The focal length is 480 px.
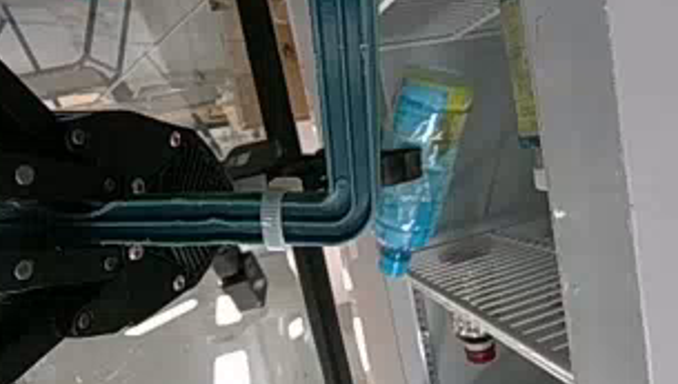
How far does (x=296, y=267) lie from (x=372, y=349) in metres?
0.161

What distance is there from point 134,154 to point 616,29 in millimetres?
144

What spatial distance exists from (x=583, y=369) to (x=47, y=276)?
18.6 centimetres

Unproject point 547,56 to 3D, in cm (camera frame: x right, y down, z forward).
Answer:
(7.5, -4.8, 16.7)

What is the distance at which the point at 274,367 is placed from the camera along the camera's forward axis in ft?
2.450

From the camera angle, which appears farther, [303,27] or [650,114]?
[303,27]

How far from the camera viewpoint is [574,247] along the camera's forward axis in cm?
17.4

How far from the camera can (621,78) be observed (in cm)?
14.4

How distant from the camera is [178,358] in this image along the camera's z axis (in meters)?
0.736

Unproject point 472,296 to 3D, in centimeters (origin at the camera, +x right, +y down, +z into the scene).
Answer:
(12.7, 10.0, 44.4)

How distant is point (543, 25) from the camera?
16.6 centimetres

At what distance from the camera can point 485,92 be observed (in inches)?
27.19

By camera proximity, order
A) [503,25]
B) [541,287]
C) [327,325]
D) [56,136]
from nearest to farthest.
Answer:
[56,136]
[503,25]
[541,287]
[327,325]

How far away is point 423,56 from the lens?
0.667m

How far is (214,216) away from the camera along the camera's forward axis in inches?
4.57

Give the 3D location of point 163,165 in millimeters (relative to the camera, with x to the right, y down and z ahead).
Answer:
(-48, -7, 138)

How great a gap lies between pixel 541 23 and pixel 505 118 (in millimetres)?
564

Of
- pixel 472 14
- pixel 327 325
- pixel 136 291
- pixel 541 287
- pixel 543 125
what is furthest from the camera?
pixel 327 325

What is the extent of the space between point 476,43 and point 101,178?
0.654 m

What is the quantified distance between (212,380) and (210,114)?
1.318 feet

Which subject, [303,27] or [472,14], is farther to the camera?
[303,27]

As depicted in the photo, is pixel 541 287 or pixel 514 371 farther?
pixel 514 371

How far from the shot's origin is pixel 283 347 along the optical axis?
74.6 centimetres
